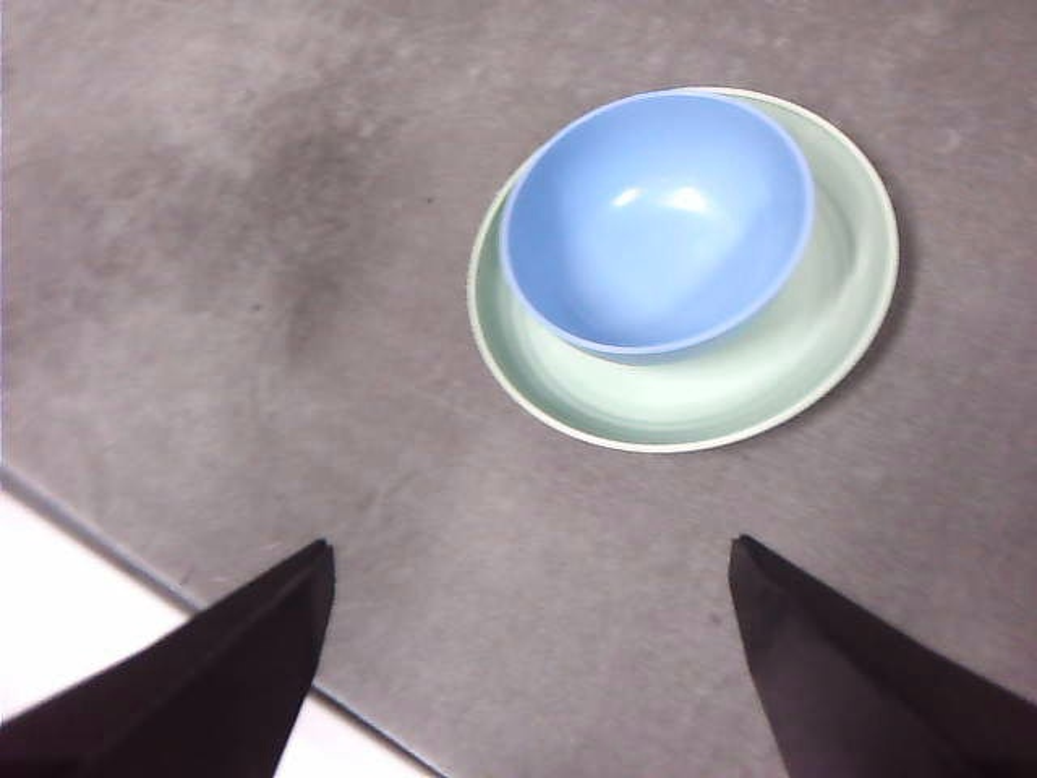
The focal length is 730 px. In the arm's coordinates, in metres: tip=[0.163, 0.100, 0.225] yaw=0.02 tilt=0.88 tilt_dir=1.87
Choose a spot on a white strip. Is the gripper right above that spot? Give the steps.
White strip: pixel (98, 602)
Going straight down, the gripper lands at: (692, 678)
Error right in the image ≈ -0.306 m
Error up in the image ≈ 0.043 m
Image right, in the arm's axes = (cos(yaw), sin(yaw)) = (cos(0.02), sin(0.02)) = (1.000, 0.020)
Image up, in the arm's axes = (-sin(yaw), cos(yaw)) = (-0.020, 1.000)
Move = error right * image right + error up * image up = -0.306 * (1.000, 0.020) + 0.043 * (-0.020, 1.000) = (-0.307, 0.037) m
Goal = tip + move = (0.163, 0.100) + (-0.307, 0.037) = (-0.144, 0.137) m
Distance to move = sqrt((-0.307)^2 + 0.037^2) = 0.309 m
Lined up (within 0.02 m)? 0.309 >= 0.02, so no
